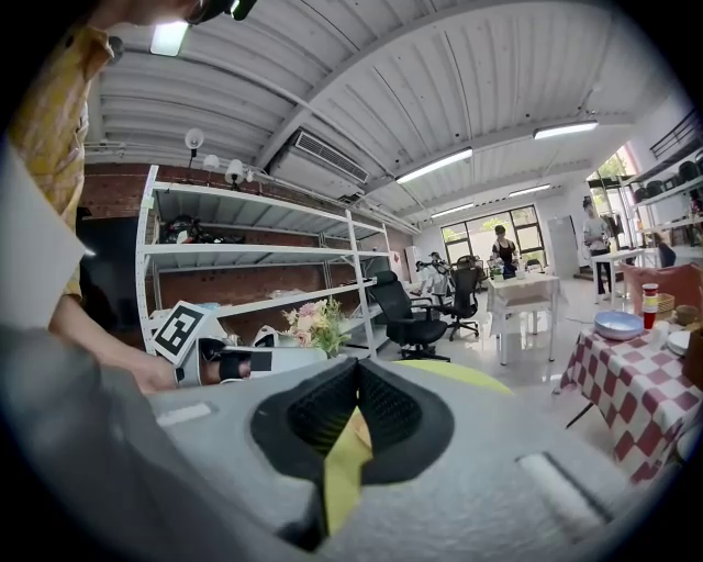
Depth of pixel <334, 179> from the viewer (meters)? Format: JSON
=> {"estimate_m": 2.399}
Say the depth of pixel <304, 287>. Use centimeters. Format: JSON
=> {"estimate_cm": 234.5}
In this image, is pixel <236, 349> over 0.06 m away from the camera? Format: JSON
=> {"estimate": true}
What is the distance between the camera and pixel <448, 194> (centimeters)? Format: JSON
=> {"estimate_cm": 399.3}
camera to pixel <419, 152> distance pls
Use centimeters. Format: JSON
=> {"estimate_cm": 235.6}
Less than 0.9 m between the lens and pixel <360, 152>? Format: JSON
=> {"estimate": false}
